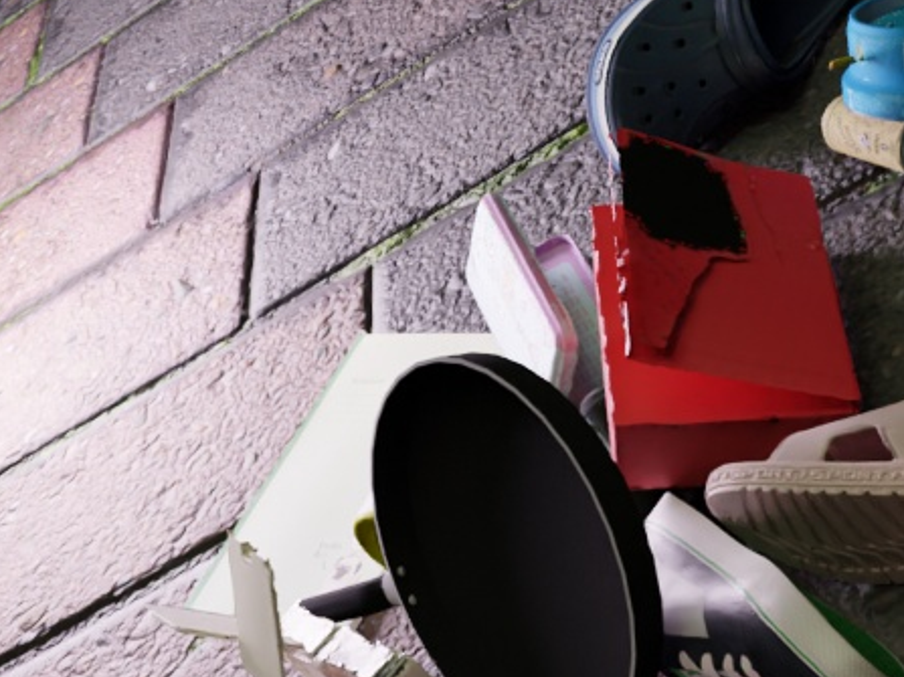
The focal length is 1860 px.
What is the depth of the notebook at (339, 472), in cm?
128.7
